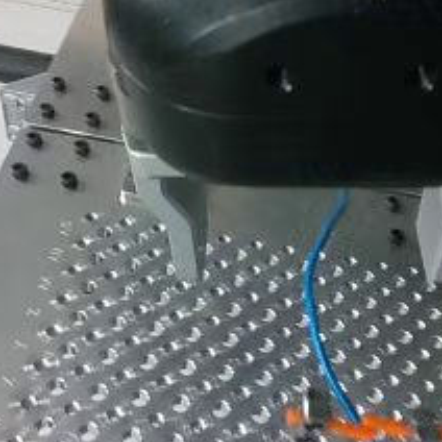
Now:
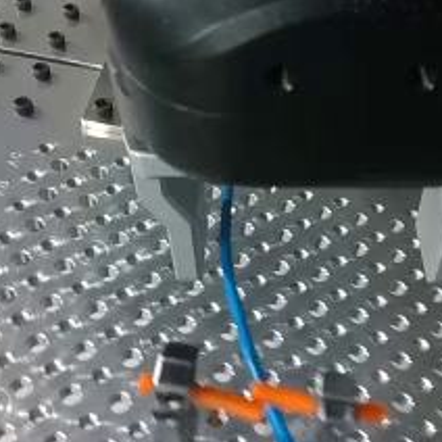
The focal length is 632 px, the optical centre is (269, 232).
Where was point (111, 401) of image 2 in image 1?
out of view
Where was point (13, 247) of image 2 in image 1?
[71, 307]
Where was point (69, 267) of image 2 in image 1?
[120, 324]
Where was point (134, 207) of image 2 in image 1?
[172, 269]
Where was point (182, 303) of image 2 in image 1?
[221, 354]
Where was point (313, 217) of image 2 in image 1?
[327, 275]
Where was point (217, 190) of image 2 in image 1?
[243, 253]
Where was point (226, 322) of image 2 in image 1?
[259, 369]
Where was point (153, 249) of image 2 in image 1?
[191, 306]
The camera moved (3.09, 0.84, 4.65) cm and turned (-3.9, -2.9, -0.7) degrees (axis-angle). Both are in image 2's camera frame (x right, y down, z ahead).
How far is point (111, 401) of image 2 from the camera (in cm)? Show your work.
In image 1: out of view, so can't triangulate
Depth by eye ≈ 26.3 cm
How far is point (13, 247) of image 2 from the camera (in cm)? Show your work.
In image 1: (71, 307)
Lens distortion: small
Without the rotation = (71, 307) rotated by (3.9, 2.9, 0.7) degrees = (106, 261)
Disparity in x = 106 − 13 = 93 px
Pixels from centre = 106 − 269 = -163 px
Depth = (focal length × move right − pixels from centre × move ahead) / disparity = (632 × 3.09 − (-163) × 4.65) / 93 = (1952.88 − (-757.95)) / 93 = 2710.83 / 93 = 29.1 cm
